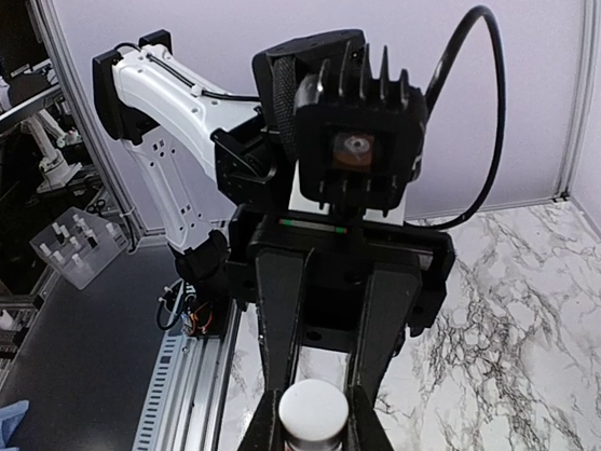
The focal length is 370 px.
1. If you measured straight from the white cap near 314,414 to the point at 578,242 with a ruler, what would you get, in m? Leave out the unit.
0.735
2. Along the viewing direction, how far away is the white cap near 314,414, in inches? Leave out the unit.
3.0
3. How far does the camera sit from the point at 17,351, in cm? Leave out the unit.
61.1
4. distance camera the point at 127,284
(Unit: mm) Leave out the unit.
727
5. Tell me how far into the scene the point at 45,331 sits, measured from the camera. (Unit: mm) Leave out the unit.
648
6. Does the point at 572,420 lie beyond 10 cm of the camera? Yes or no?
yes
